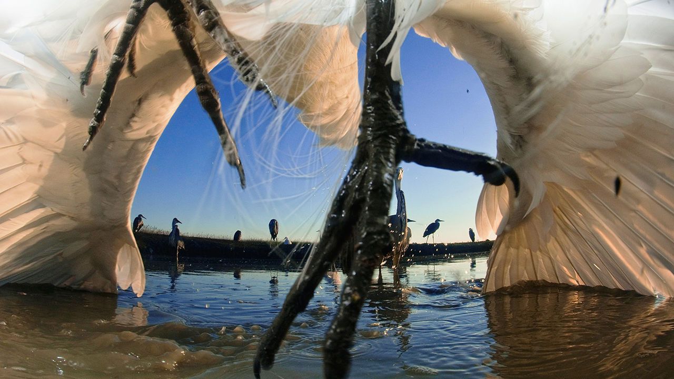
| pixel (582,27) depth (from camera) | 1.80 m. |
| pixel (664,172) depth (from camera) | 2.02 m. |
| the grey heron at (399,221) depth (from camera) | 4.90 m. |
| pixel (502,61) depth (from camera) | 2.00 m. |
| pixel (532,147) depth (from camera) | 2.09 m. |
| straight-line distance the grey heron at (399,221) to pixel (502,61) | 2.99 m. |
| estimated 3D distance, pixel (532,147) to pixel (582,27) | 0.46 m. |
